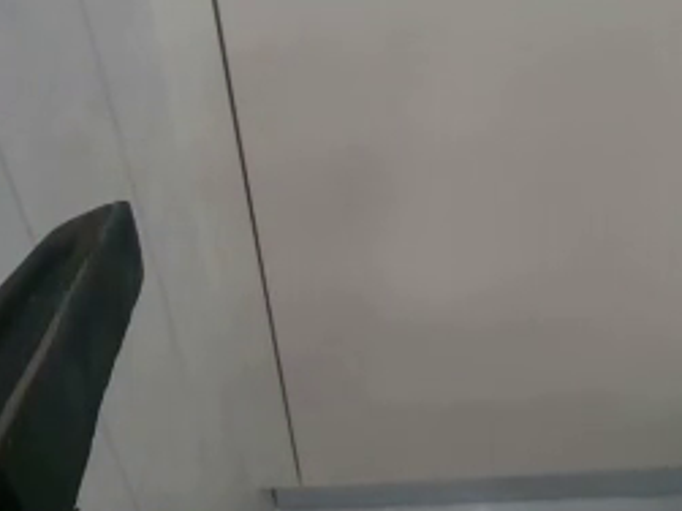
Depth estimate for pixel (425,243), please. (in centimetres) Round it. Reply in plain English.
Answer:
From where the picture was taken, pixel (425,243) is about 57 cm away.
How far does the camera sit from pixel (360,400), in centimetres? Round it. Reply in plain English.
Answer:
Pixel (360,400) lies at roughly 68 cm from the camera.
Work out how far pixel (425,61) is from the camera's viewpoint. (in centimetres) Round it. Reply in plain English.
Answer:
Pixel (425,61) lies at roughly 49 cm from the camera.
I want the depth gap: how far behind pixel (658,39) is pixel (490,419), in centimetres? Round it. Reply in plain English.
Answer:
The camera's distance to pixel (490,419) is greater than its distance to pixel (658,39) by 22 cm.
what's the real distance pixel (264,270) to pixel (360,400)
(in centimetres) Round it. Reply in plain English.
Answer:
The straight-line distance between pixel (264,270) and pixel (360,400) is 15 cm.
